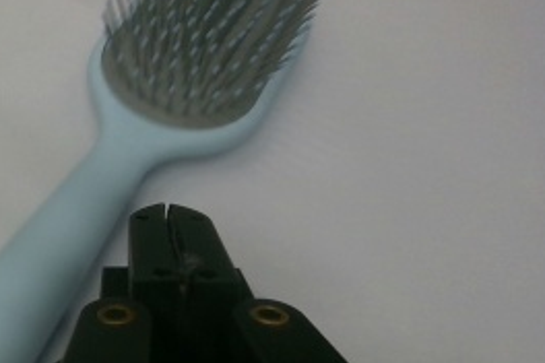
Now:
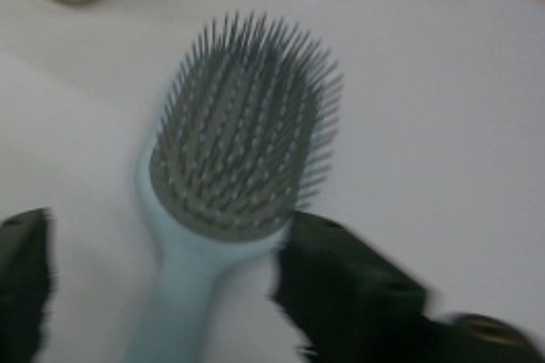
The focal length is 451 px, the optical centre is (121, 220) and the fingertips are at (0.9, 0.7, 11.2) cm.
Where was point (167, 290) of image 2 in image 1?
[97, 159]
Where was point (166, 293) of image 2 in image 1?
[95, 161]
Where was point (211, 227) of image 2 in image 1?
[157, 109]
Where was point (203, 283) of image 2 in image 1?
[134, 160]
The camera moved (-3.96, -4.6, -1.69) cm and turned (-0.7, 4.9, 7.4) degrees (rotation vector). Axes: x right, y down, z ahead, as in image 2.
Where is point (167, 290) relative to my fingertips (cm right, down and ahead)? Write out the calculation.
Same point in image 1: (97, 159)
Lens distortion: small
With the camera's turn undone = (97, 159) rotated by (0.7, -4.9, -7.4) degrees = (50, 159)
Shift in y = 159 − 290 = -131 px
Pixels from centre = 159 − 220 = -61 px
Depth = (focal length × move down − pixels from centre × move ahead) / shift = (451 × (-4.6) − (-61) × (-1.69)) / (-131) = (-2074.6 − 103.09) / (-131) = -2177.69 / (-131) = 16.6 cm
Right of the camera = (x − centre x) × depth / focal length = (167 − 121) × 16.6 / 451 = 1.7 cm
Down from the camera = (y − centre y) × depth / focal length = (290 − 220) × 16.6 / 451 = 2.6 cm
Offset = (right, down, depth) − fingertips = (1.7, 2.6, 16.6) − (0.9, 0.7, 11.2) = (0.8, 1.9, 5.4) cm
Is that point where the fingertips would close? no
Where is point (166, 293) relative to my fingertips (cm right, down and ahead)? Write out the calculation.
Same point in image 1: (95, 161)
Lens distortion: small
With the camera's turn undone = (95, 161) rotated by (0.7, -4.9, -7.4) degrees = (48, 161)
Shift in y = 161 − 293 = -132 px
Pixels from centre = 161 − 220 = -59 px
Depth = (focal length × move down − pixels from centre × move ahead) / shift = (451 × (-4.6) − (-59) × (-1.69)) / (-132) = (-2074.6 − 99.71) / (-132) = -2174.31 / (-132) = 16.5 cm
Right of the camera = (x − centre x) × depth / focal length = (166 − 121) × 16.5 / 451 = 1.6 cm
Down from the camera = (y − centre y) × depth / focal length = (293 − 220) × 16.5 / 451 = 2.7 cm
Offset = (right, down, depth) − fingertips = (1.6, 2.7, 16.5) − (0.9, 0.7, 11.2) = (0.7, 2.0, 5.3) cm
Is that point where the fingertips would close? no
